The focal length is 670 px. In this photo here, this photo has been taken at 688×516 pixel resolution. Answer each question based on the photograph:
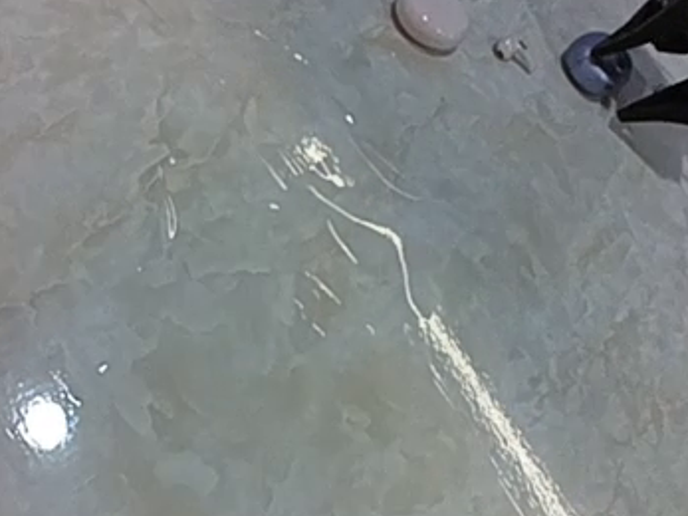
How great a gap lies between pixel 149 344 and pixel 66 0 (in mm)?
182

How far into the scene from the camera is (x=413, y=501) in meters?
0.29

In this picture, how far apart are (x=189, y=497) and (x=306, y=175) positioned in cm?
16.3

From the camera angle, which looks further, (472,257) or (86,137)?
(472,257)

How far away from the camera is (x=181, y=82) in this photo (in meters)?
0.32

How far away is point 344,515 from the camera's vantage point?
0.28m

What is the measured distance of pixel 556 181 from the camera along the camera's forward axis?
41.7cm

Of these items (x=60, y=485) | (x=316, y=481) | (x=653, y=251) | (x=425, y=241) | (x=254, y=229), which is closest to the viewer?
(x=60, y=485)

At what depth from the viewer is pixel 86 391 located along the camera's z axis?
248 mm

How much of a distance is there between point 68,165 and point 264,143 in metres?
0.10

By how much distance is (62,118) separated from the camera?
0.28 meters

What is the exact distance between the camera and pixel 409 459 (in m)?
0.30

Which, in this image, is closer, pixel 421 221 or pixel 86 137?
pixel 86 137

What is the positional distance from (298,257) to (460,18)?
0.20 metres

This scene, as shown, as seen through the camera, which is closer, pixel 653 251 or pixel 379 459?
pixel 379 459

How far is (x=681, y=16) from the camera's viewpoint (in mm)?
396

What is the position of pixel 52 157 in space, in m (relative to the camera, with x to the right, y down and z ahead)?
(-0.128, -0.045, 0.276)

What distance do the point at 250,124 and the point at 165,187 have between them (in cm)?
5.9

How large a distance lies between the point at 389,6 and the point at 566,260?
19.2 centimetres

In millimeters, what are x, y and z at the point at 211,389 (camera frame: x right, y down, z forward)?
(-55, 54, 272)

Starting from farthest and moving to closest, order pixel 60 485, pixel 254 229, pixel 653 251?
1. pixel 653 251
2. pixel 254 229
3. pixel 60 485

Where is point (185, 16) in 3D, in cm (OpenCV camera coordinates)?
(-8.3, -12.8, 33.5)

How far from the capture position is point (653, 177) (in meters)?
0.48
